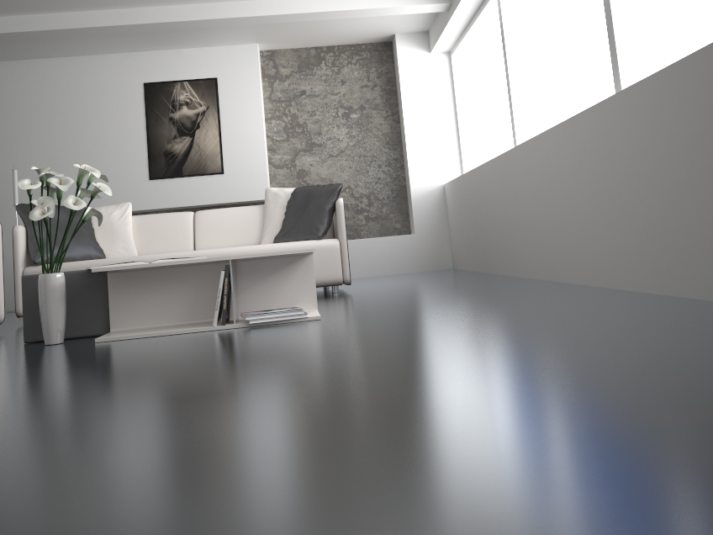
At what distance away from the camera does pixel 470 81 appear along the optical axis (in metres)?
7.60

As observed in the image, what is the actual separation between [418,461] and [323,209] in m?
4.29

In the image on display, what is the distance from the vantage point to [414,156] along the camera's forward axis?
759 centimetres

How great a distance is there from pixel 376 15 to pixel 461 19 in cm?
77

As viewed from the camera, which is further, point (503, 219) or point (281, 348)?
point (503, 219)

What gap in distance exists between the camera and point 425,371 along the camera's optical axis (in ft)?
5.82

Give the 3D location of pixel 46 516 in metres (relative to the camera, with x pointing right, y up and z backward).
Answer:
(-0.39, -0.31, -0.99)

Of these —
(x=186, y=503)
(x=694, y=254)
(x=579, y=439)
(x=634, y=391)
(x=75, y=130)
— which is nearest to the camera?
(x=186, y=503)

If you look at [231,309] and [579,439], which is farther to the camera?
[231,309]

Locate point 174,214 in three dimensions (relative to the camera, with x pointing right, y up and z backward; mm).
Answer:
(-1407, 414, -5742)

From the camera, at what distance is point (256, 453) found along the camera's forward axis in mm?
1192

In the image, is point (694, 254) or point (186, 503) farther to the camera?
point (694, 254)

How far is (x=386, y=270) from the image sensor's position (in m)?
7.60

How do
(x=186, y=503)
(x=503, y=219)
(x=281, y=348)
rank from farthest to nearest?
(x=503, y=219)
(x=281, y=348)
(x=186, y=503)

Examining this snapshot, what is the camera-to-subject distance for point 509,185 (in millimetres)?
5114

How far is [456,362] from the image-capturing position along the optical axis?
1863 mm

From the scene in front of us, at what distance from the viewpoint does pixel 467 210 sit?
21.7ft

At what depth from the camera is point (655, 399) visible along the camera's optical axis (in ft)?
4.21

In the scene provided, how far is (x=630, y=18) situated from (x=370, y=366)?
2599 mm

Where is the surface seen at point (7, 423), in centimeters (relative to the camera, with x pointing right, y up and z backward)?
(-74, -32, -163)

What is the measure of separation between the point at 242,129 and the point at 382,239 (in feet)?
5.96

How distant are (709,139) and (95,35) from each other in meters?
5.90

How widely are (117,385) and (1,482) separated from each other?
33.1 inches
